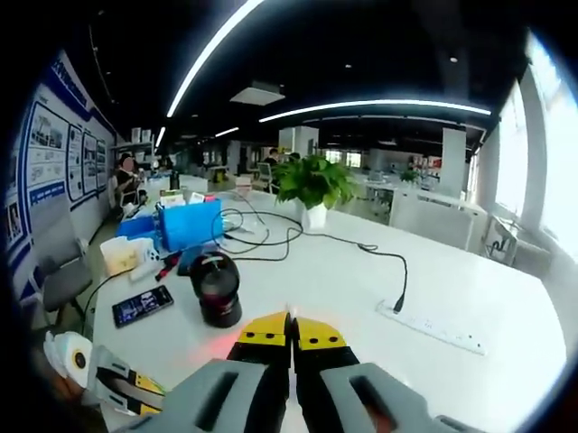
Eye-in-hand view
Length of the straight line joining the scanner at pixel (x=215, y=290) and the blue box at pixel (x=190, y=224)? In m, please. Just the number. 0.370
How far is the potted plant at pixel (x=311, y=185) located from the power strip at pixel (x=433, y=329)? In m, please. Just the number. 0.624
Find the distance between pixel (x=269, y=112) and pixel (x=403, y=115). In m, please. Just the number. 3.495
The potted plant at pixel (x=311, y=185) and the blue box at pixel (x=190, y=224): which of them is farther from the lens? potted plant
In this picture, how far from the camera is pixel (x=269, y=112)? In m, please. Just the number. 4.530
